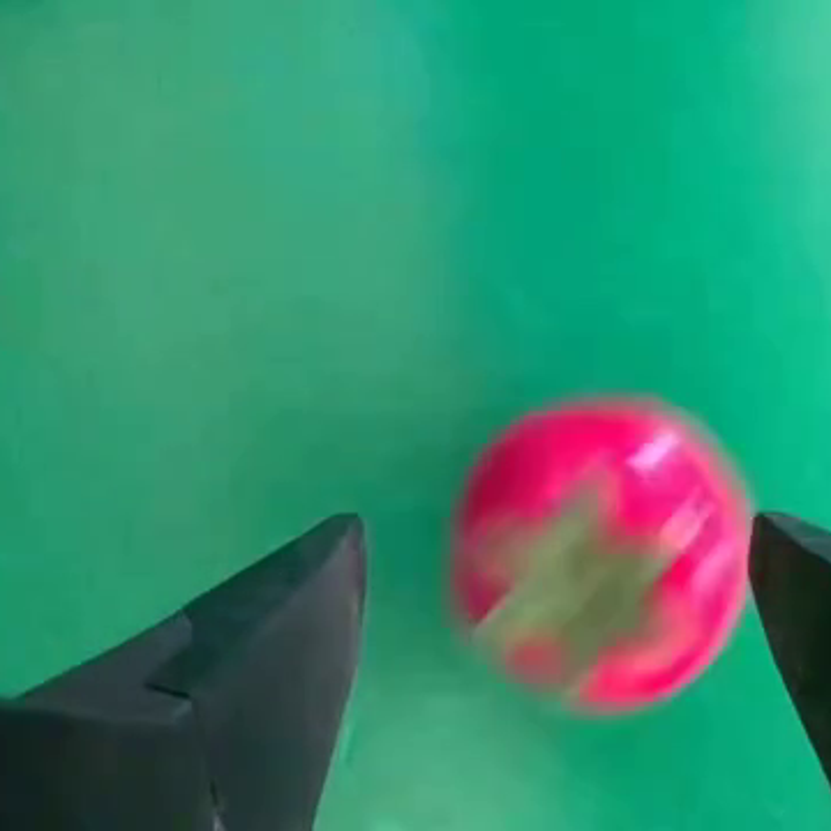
### distance from fingertips to the small bright red fruit at (601,555)?
[A] 0.046 m
[B] 0.027 m
[C] 0.136 m
[D] 0.079 m
A

